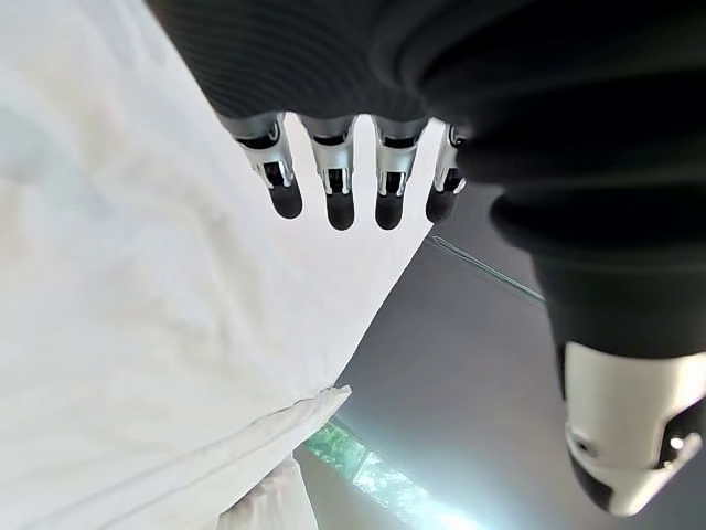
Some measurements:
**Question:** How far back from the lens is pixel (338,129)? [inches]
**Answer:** 4.4 inches.

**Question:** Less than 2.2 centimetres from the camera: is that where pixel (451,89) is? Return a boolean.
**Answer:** False

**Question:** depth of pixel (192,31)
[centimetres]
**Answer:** About 6.2 centimetres.

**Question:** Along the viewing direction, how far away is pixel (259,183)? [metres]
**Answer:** About 0.299 metres from the camera.

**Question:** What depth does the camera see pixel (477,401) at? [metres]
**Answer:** 1.361 metres.

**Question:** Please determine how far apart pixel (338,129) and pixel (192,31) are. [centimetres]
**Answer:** That's roughly 5.6 centimetres.

